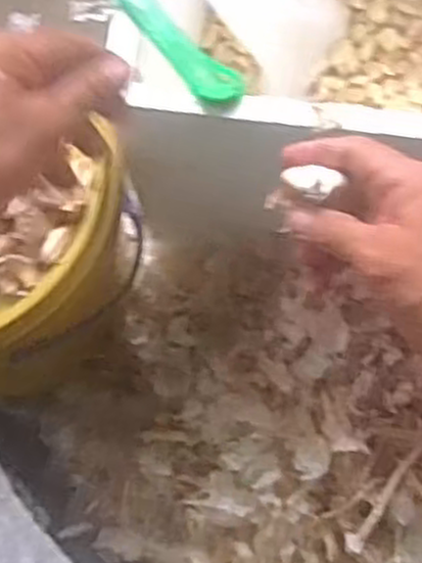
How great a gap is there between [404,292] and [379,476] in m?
0.399

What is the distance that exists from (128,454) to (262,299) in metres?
0.214

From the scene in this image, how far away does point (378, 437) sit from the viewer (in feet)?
2.519

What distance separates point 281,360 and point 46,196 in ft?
0.870

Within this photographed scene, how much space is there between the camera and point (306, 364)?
74.4cm

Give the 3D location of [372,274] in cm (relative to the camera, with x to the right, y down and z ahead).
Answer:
(8.6, -0.5, 42.3)

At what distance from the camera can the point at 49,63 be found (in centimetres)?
40.3

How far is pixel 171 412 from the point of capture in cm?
77.2

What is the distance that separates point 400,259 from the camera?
0.413 metres

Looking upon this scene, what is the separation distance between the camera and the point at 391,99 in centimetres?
89.2

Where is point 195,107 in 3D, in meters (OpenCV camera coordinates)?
(-0.011, -0.127, 0.577)

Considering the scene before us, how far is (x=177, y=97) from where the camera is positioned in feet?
1.893

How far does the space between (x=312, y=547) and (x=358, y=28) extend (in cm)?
55.9

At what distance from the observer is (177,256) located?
0.902 m

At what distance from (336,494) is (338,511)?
0.051 ft

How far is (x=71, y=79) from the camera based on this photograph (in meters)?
0.411

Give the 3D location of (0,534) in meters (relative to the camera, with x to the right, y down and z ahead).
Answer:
(-0.112, 0.134, 0.458)
